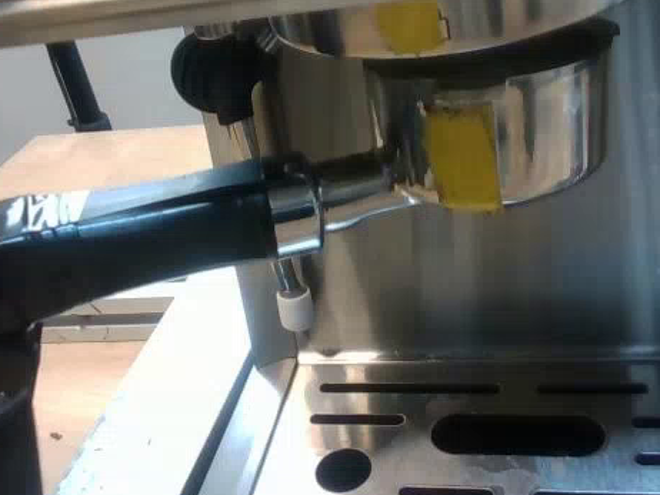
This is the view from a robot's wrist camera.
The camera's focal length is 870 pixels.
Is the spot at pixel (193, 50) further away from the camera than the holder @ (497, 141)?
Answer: Yes
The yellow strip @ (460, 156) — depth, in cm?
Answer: 20.0 centimeters
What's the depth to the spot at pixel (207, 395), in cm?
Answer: 34.4 centimeters
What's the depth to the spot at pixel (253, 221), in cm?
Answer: 20.9 centimeters
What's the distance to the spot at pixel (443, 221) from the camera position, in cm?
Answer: 29.6 centimeters
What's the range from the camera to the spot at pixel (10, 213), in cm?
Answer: 21.1 centimeters
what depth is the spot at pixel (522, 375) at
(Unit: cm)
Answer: 30.9 centimeters
